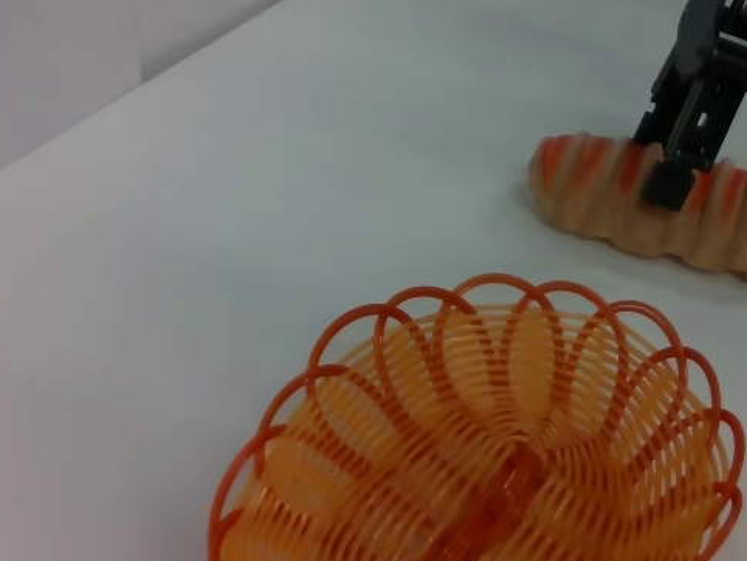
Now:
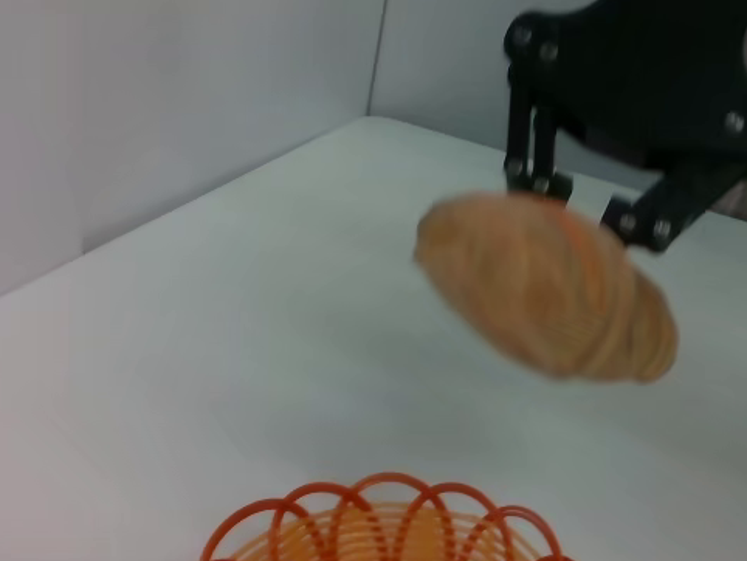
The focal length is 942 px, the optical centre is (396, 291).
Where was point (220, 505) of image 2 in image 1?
[316, 321]
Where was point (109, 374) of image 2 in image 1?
[187, 199]
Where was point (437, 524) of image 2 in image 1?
[545, 324]
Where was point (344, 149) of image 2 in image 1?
out of view
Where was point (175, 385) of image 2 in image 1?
[256, 207]
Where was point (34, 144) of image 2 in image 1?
out of view
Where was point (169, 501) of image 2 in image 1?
[264, 319]
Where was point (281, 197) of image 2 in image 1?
[341, 11]
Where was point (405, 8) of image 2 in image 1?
out of view
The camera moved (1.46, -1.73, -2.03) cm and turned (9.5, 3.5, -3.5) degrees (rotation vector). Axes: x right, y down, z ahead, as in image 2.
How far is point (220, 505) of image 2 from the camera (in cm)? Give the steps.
In image 1: (316, 321)
Lens distortion: small
Without the rotation = (316, 321) rotated by (-9.5, -3.5, 3.5) degrees = (249, 473)
Disparity in y = 473 - 505 = -32 px
Pixels from centre = 473 - 291 = 182 px
Depth = (focal length * move down - pixels from centre * move ahead) / disparity = (942 * (-1.73) - 182 * (-2.03)) / (-32) = (-1629.66 - (-369.46)) / (-32) = -1260.2 / (-32) = 39.4 cm
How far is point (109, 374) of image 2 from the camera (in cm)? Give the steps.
In image 1: (187, 199)
Lens distortion: small
Without the rotation = (187, 199) rotated by (-9.5, -3.5, 3.5) degrees = (128, 341)
Disparity in y = 341 - 374 = -33 px
Pixels from centre = 341 - 291 = 50 px
Depth = (focal length * move down - pixels from centre * move ahead) / disparity = (942 * (-1.73) - 50 * (-2.03)) / (-33) = (-1629.66 - (-101.5)) / (-33) = -1528.16 / (-33) = 46.3 cm
